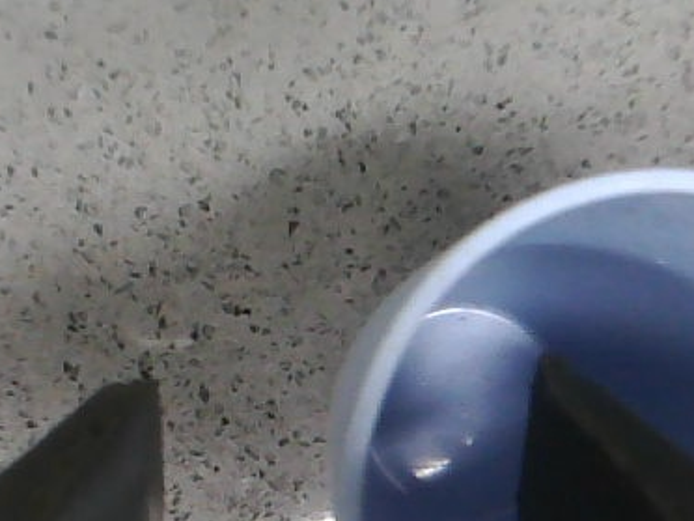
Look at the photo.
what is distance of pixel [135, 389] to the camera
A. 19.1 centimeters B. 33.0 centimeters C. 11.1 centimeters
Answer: C. 11.1 centimeters
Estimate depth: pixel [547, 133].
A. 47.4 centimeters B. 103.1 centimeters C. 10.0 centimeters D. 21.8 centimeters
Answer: D. 21.8 centimeters
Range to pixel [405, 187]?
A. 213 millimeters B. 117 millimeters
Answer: A. 213 millimeters
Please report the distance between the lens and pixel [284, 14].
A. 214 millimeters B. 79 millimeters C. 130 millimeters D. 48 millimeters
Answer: A. 214 millimeters
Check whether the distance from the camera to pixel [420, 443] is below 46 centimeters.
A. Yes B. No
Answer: A. Yes
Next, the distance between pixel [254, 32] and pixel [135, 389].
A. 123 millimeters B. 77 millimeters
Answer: A. 123 millimeters
